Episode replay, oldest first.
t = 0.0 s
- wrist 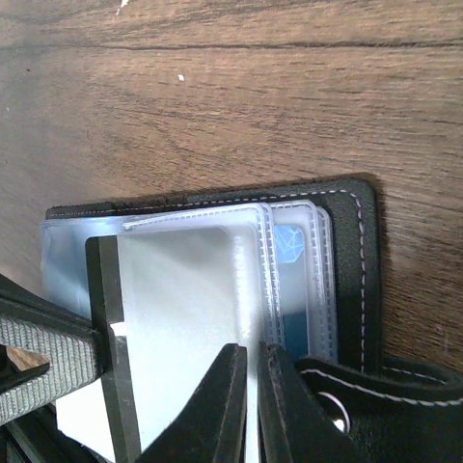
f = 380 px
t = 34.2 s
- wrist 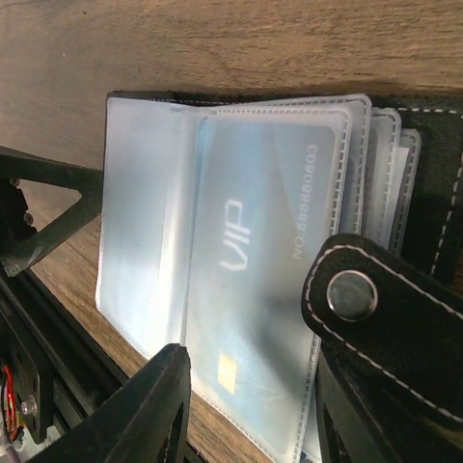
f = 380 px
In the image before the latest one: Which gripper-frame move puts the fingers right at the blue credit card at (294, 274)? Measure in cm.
0.9 cm right, 2.6 cm up and 0.3 cm forward in the hand's frame.
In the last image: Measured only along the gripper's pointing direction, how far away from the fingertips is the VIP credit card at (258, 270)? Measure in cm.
Roughly 1.5 cm.
